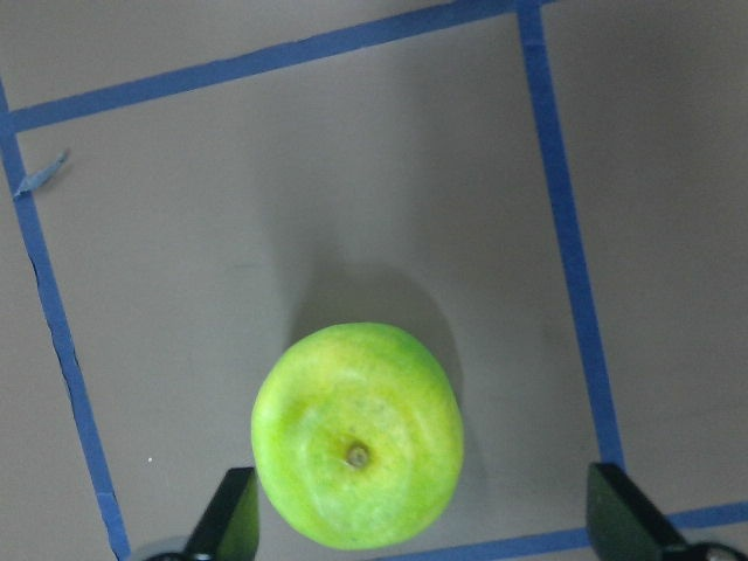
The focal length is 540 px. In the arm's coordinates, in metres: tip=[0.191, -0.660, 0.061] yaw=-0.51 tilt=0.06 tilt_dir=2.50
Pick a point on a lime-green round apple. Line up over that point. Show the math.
Lime-green round apple: pixel (357, 423)
Where the gripper would land: (418, 440)
Gap right in the image ≈ -0.021 m
Gap up in the image ≈ 0.007 m
Image right, in the arm's axes = (cos(yaw), sin(yaw)) = (cos(-0.51), sin(-0.51)) = (0.873, -0.488)
Image up, in the arm's axes = (-sin(yaw), cos(yaw)) = (0.488, 0.873)
Move = gap right × image right + gap up × image up = -0.021 × (0.873, -0.488) + 0.007 × (0.488, 0.873) = (-0.015, 0.016) m
Goal = tip + move = (0.191, -0.660) + (-0.015, 0.016) = (0.176, -0.644) m
Length of the move = √((-0.015)² + 0.016²) = 0.022 m
Already lined up (within 0.02 m)? 0.022 ≥ 0.02, so no
